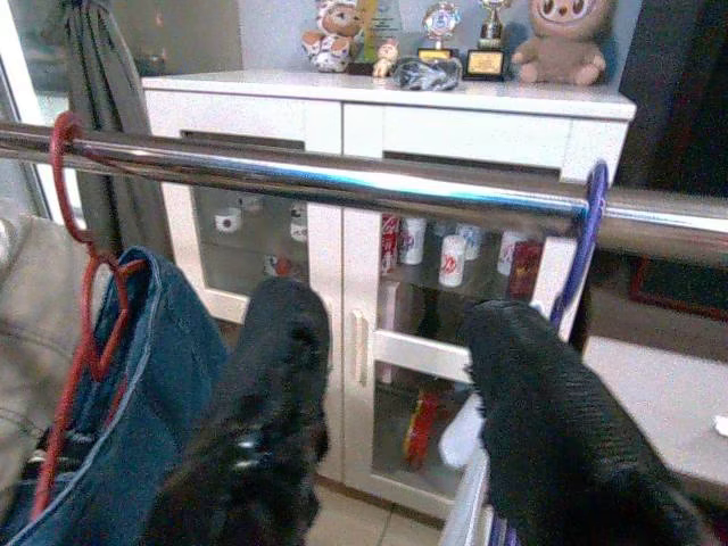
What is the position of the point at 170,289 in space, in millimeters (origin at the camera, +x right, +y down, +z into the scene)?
(-123, 14, 293)

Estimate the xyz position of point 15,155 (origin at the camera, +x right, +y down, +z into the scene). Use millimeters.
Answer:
(-186, -61, 244)

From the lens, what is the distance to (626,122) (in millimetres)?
544

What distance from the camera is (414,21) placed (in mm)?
885

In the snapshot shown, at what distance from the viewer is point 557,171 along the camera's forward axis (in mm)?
609

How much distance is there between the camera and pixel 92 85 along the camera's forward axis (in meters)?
1.17

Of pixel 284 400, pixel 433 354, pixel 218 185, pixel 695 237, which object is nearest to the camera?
pixel 284 400

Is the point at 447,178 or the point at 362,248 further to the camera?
the point at 362,248

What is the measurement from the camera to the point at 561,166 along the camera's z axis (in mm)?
588

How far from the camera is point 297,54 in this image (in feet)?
3.45

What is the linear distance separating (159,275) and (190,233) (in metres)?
0.65

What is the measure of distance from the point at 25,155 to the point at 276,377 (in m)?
0.25

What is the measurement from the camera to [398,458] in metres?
0.93

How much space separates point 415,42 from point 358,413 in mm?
734

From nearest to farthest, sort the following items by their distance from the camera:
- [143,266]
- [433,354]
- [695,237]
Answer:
[695,237] → [143,266] → [433,354]

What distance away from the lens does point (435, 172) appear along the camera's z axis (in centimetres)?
17.6

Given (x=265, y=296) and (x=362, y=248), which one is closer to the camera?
(x=265, y=296)

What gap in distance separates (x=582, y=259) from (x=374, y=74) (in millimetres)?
807

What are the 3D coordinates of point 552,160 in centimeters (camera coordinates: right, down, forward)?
(24.8, -14.0, 59.0)

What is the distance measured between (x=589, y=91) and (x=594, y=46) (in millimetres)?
145

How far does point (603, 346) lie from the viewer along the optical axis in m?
0.71

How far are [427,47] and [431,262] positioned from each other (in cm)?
42.1

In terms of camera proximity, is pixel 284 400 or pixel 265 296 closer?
pixel 284 400
